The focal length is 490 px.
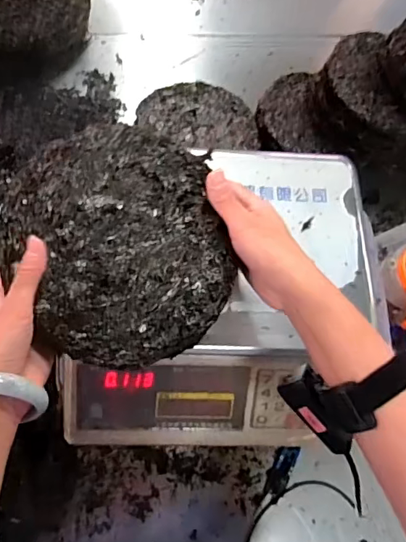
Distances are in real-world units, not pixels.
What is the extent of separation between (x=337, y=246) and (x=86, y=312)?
29.5cm

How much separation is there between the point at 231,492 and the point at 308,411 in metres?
0.363

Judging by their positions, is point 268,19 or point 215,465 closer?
point 215,465

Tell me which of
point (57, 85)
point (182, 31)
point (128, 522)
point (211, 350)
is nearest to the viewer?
point (211, 350)

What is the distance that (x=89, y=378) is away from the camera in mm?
519

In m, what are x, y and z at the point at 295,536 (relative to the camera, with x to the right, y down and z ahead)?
(0.129, 0.374, 0.742)

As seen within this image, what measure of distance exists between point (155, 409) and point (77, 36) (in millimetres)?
707

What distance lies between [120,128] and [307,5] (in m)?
0.813

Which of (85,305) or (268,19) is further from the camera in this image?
(268,19)

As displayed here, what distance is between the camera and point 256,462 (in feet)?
2.473

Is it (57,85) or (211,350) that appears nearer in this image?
(211,350)

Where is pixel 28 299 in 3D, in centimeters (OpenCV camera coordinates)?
(-13.5, 2.2, 37.4)

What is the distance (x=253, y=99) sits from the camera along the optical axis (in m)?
0.932

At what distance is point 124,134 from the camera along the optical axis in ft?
1.430

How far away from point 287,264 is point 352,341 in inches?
2.88

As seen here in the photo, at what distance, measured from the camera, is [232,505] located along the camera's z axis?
72.9cm

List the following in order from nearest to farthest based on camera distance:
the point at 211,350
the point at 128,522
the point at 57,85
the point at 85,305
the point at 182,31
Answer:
the point at 85,305, the point at 211,350, the point at 128,522, the point at 57,85, the point at 182,31

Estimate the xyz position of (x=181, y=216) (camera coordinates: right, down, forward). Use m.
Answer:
(-0.020, -0.049, 0.441)

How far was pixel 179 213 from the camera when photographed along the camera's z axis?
441 mm

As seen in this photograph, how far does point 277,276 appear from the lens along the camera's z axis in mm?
399

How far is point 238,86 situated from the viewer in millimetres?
952

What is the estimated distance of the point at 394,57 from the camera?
2.583 ft

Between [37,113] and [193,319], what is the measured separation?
23.64 inches
